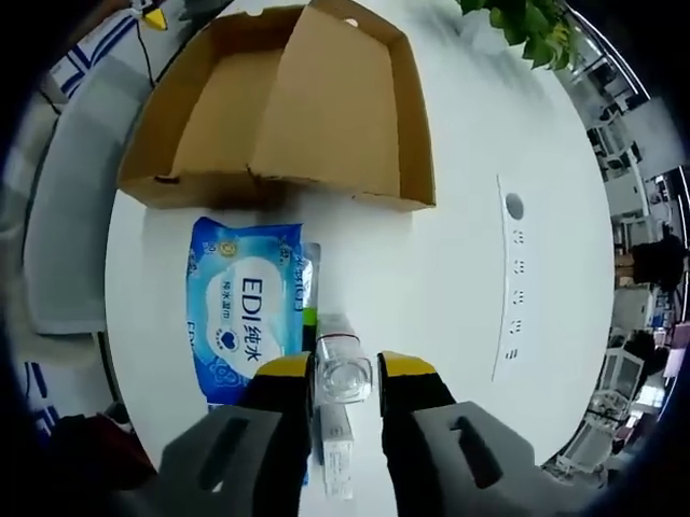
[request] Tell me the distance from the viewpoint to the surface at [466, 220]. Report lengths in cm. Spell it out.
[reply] Twenty-five centimetres
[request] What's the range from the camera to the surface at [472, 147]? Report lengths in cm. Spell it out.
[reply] Twenty-six centimetres
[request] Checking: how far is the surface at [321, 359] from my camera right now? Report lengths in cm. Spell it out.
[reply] Eleven centimetres
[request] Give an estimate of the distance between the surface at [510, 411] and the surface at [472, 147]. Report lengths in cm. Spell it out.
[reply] Forty-two centimetres
